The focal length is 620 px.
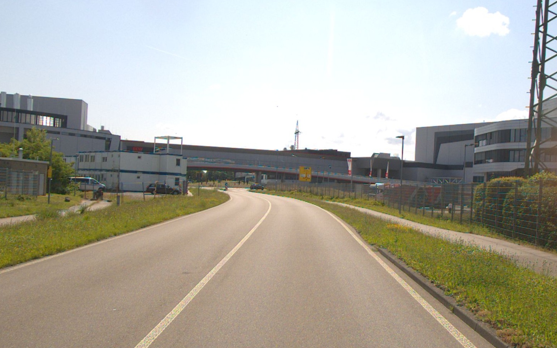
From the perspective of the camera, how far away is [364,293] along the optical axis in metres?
8.98

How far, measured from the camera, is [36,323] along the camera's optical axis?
698 cm

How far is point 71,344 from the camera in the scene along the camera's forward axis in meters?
6.10

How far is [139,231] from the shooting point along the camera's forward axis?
65.2 feet

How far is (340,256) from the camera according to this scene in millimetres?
13721

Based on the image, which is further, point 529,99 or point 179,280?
point 529,99

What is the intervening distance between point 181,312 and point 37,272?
4.20m

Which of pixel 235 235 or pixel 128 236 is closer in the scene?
pixel 128 236

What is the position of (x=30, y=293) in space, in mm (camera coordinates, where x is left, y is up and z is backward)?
(3425, -1577, -8829)

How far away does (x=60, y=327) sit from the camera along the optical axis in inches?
265

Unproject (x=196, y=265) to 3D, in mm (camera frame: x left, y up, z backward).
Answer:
(1561, -1667, -11971)

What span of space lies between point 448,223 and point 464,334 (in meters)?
22.4

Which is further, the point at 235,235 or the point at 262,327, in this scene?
the point at 235,235

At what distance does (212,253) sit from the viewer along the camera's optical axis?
14030 millimetres

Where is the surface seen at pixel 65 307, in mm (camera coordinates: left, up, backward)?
(2630, -1581, -7844)

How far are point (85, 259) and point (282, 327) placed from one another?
22.9 ft

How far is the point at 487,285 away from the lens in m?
8.68

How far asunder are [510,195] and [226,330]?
1675 cm

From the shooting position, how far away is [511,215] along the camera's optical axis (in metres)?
20.8

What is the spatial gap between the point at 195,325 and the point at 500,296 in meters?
3.73

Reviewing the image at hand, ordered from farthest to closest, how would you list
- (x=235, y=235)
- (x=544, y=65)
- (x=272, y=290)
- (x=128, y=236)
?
(x=544, y=65)
(x=235, y=235)
(x=128, y=236)
(x=272, y=290)

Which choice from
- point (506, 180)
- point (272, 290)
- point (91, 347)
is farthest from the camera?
point (506, 180)

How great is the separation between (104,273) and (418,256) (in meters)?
5.95
